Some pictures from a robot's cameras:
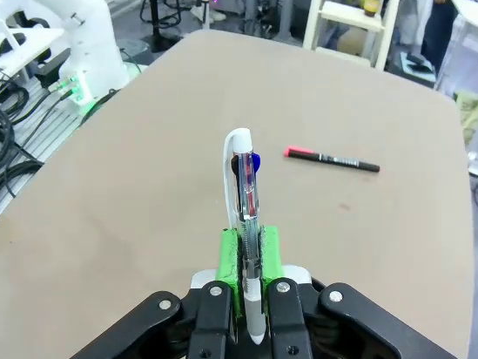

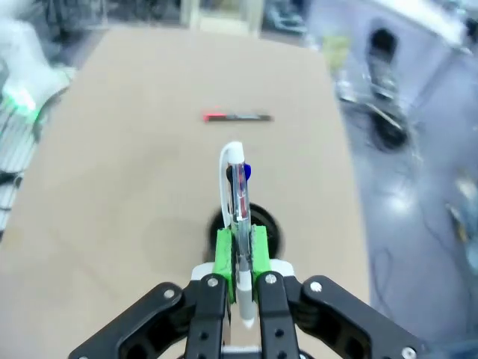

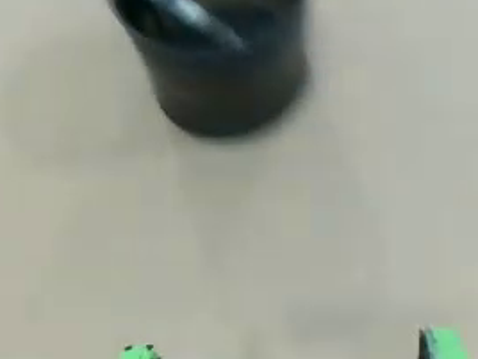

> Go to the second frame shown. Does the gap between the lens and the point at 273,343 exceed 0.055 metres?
yes
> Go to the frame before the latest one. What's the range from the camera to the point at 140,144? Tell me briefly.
That's 0.435 metres.
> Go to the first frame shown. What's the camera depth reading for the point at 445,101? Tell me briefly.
It's 0.525 metres away.
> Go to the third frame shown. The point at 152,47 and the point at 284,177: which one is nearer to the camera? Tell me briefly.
The point at 152,47 is nearer.
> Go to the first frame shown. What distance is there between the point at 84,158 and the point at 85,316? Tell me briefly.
~0.226 metres
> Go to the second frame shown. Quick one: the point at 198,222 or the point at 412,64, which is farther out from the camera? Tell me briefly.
The point at 412,64 is further.
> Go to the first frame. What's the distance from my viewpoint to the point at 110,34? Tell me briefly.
I'd say 0.628 metres.
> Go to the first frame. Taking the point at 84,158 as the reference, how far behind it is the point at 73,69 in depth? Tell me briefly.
Just about 0.233 metres.
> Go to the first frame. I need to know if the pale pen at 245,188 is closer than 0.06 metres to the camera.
no
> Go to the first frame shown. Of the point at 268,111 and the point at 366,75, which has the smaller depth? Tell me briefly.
It looks like the point at 268,111 is nearer.
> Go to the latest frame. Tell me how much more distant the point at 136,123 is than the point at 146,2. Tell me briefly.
Close to 0.078 metres.
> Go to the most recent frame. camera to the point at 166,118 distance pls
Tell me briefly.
Somewhere near 0.330 metres.
